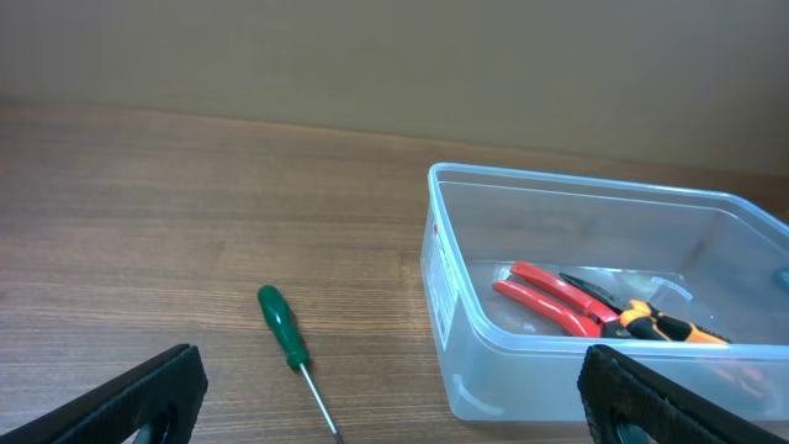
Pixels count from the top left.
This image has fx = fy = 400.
Right or left: which direction should I push the container located at (683, 248) to widen its gap from the photo's centre line? right
To place a caption next to the pliers located at (589, 320) outside the gap between the pliers located at (589, 320) and the gripper, should it sit to the left or right of the pliers located at (589, 320)? right
Is more or less of the container located at (683, 248) found on the photo's right half than on its left half? more
Approaching the pliers located at (589, 320) to sweep it over to the green screwdriver located at (277, 315): come at it from the right or left, in camera terms? right
